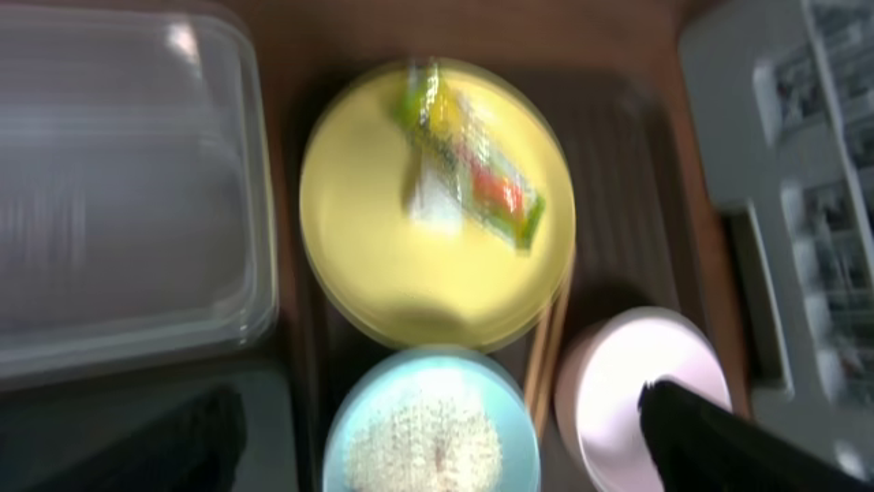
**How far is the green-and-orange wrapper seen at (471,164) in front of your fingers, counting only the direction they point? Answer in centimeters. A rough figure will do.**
21 cm.

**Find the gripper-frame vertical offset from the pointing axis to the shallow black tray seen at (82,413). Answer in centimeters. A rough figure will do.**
11 cm down.

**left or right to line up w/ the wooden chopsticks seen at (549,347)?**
Right.

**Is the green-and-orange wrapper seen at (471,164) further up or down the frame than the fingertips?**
Up.

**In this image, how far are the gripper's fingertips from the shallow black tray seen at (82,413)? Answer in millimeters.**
237 mm.

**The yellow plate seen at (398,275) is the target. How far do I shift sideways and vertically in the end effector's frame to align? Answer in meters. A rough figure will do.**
0.03 m to the left, 0.07 m down.

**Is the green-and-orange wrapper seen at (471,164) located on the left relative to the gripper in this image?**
No.

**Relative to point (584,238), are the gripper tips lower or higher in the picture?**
Lower.

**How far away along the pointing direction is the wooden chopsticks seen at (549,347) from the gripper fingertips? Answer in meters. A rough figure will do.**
0.18 m.

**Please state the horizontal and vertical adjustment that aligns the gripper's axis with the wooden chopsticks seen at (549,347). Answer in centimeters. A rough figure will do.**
8 cm to the right, 13 cm down.

